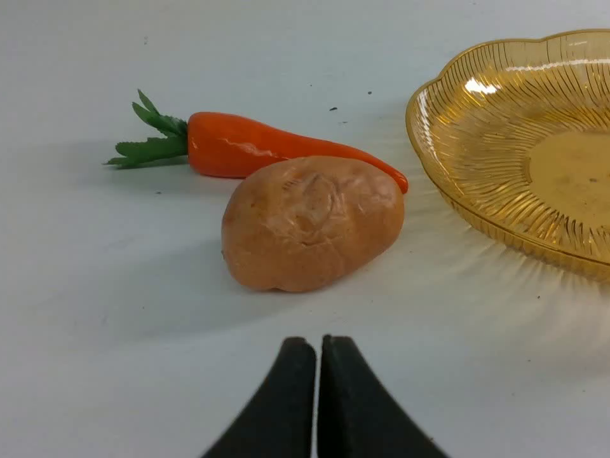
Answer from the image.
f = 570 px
> Is the spot at <522, 335> more distant from the camera than 10 cm? Yes or no?
yes
> Where along the depth axis is the spot at <197, 208>, counting from the camera in cm? A rough figure will do.
35 cm
> depth from camera for the spot at <422, 341>
(Unit: cm) A rough figure will do.
26 cm
> how much farther is the spot at <279, 63> compared to the spot at <373, 147>
(Unit: cm) A rough figure will do.
11 cm
> Depth estimate for the spot at <480, 21>, please. (Unit: cm) A rough figure will do.
54 cm
> What is the direct line distance between the spot at <422, 341> and the spot at <522, 335> in cm? A rough figure will do.
5 cm
> What's the range from the camera to the spot at <237, 29> in cm? A rough figure will do.
56 cm
